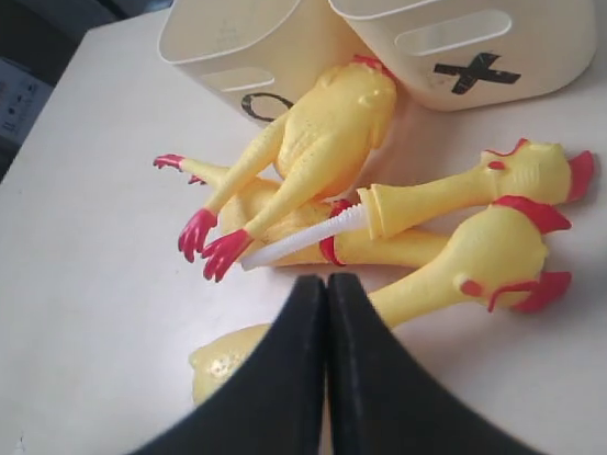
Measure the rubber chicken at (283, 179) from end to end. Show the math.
Actual span ≈ 20.8 cm
Opposite edges: (202, 256), (392, 77)
Span in the image = √((392 - 202)² + (256 - 77)²) = 261 px
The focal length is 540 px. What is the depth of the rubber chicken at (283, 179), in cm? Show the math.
Depth = focal length · actual span / span in the image = 540 · 20.8 / 261 = 43.0 cm
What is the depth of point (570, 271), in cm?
36.0
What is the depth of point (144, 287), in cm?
59.0
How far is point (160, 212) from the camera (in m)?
0.64
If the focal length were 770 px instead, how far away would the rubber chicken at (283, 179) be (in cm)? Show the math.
Depth = focal length · actual span / span in the image = 770 · 20.8 / 261 = 61.4 cm
